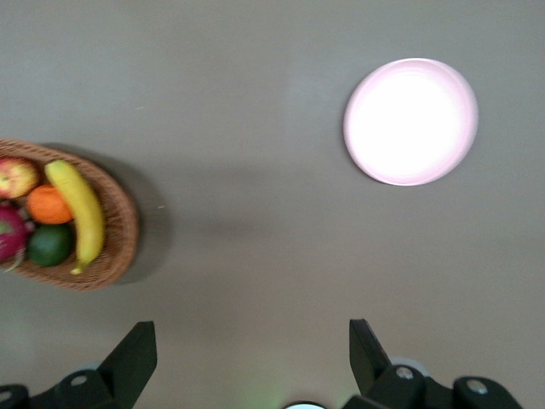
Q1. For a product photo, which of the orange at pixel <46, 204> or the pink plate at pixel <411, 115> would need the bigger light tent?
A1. The pink plate.

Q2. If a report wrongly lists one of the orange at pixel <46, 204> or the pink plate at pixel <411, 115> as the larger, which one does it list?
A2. The orange.

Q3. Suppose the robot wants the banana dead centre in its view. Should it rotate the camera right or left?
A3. Left.

